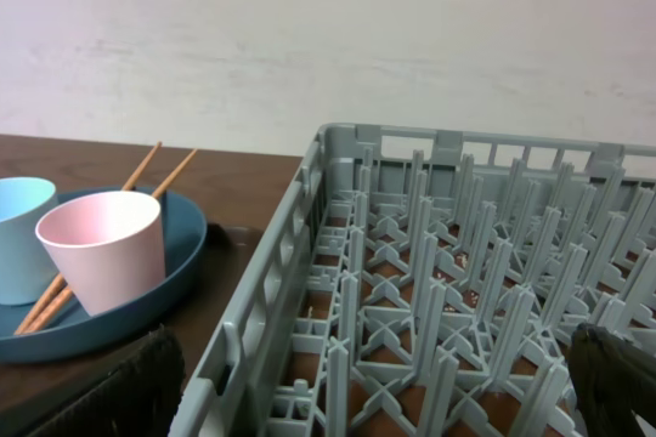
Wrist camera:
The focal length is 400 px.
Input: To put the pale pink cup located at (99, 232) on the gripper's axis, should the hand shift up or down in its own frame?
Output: down
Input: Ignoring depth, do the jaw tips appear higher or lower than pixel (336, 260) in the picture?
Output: lower
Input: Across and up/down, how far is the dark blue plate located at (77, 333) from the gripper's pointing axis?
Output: 186 mm to the left / 100 mm down
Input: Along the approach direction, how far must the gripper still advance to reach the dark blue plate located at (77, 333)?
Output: approximately 123 mm
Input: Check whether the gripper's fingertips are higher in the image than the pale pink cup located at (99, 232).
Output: no
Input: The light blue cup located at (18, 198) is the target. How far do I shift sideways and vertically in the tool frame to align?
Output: 282 mm to the left / 46 mm down
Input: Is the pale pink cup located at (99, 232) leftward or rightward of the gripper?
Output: left
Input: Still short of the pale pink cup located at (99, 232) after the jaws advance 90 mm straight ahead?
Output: yes
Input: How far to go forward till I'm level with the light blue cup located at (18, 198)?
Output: approximately 218 mm
